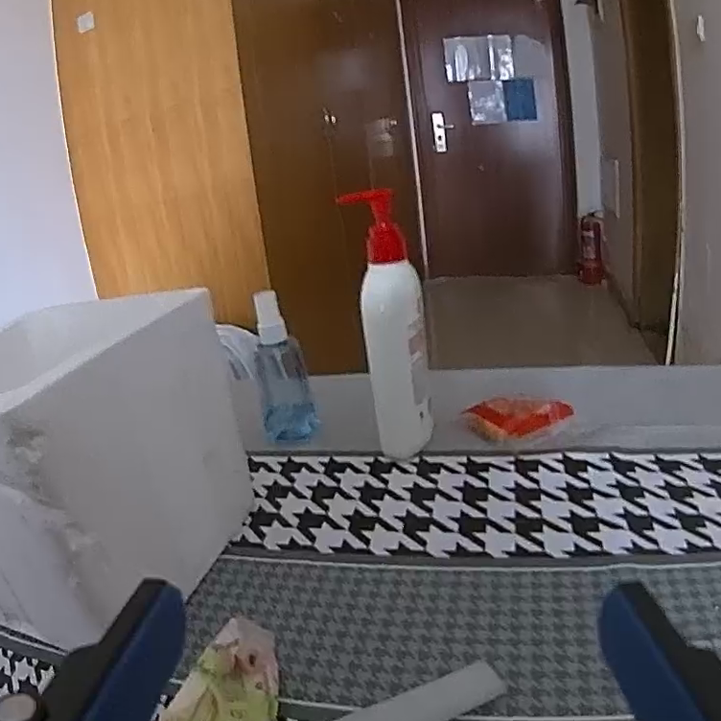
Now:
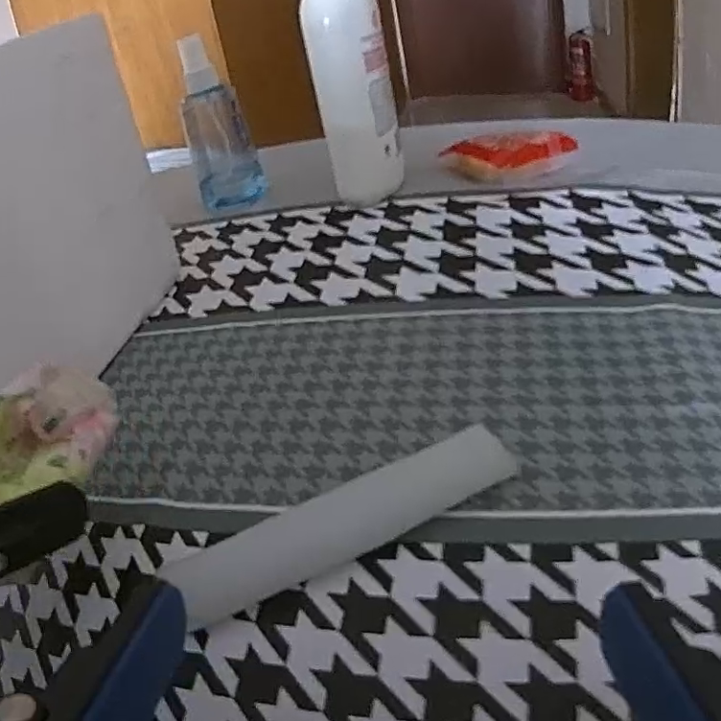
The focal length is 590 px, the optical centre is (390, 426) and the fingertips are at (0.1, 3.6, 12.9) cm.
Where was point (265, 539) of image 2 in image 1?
out of view
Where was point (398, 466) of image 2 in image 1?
[429, 686]
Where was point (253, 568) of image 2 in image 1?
out of view
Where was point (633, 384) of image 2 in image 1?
[589, 629]
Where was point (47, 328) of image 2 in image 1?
[164, 553]
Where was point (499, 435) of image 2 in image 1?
[495, 667]
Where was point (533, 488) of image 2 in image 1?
[515, 701]
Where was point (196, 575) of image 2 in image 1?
out of view
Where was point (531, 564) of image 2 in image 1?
out of view
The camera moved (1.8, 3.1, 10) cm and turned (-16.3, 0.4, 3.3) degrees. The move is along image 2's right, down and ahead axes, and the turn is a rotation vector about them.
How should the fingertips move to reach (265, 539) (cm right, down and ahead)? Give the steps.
Match in image 1: out of view, so can't triangulate
Estimated depth ≈ 15.9 cm
Right of the camera = (x − centre x) × depth / focal length = (265 − 390) × 15.9 / 590 = -3.4 cm
Down from the camera = (y − centre y) × depth / focal length = (539 − 426) × 15.9 / 590 = 3.0 cm
Offset = (right, down, depth) − fingertips = (-3.4, 3.0, 15.9) − (0.1, 3.6, 12.9) = (-3.5, -0.6, 3.0) cm
Between the fingers? no
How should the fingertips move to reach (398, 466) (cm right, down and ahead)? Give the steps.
Match in image 1: (429, 686)
Lens distortion: too large to triangulate
Estimated depth ≈ 17.1 cm
Right of the camera = (x − centre x) × depth / focal length = (398 − 390) × 17.1 / 590 = 0.2 cm
Down from the camera = (y − centre y) × depth / focal length = (466 − 426) × 17.1 / 590 = 1.2 cm
Offset = (right, down, depth) − fingertips = (0.2, 1.2, 17.1) − (0.1, 3.6, 12.9) = (0.1, -2.4, 4.2) cm
Between the fingers? no
